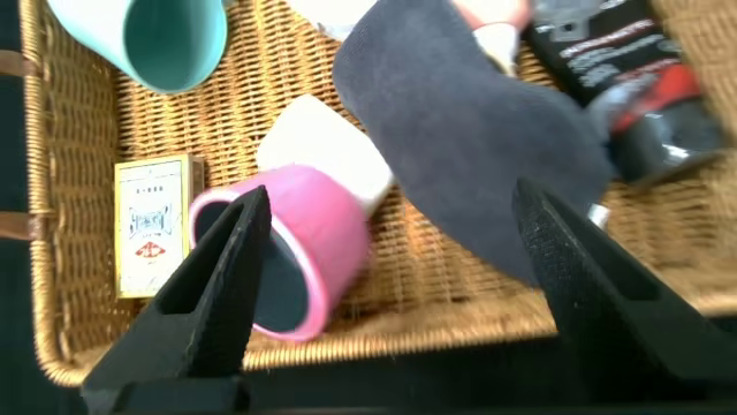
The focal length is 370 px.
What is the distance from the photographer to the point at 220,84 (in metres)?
0.281

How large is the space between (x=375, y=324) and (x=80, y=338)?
187 mm

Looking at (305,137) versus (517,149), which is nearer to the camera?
(517,149)

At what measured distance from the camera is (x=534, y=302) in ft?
0.635

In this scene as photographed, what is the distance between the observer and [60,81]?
0.831ft

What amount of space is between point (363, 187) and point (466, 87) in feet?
0.260

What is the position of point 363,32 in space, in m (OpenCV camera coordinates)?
(0.001, -0.090, 0.193)

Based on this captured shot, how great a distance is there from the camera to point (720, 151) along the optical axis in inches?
6.71

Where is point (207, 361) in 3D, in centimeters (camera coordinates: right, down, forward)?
(-3.0, 3.0, 7.2)

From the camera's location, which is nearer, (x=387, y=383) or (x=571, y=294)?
(x=571, y=294)

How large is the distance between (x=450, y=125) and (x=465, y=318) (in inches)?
3.87

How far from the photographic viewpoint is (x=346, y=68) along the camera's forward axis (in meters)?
0.203

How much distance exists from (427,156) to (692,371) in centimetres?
14.7

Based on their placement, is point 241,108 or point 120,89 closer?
point 241,108

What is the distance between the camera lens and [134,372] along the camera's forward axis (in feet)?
0.207

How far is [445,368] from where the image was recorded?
0.235m

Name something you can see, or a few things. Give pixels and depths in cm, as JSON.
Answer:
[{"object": "pink pot", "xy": [305, 242], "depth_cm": 17.2}, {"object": "teal cup", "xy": [173, 40], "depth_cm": 27.6}, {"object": "white soap bar", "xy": [328, 150], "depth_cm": 22.2}, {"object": "small card box", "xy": [156, 225], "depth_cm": 25.7}]

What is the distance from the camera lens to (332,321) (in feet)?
0.793
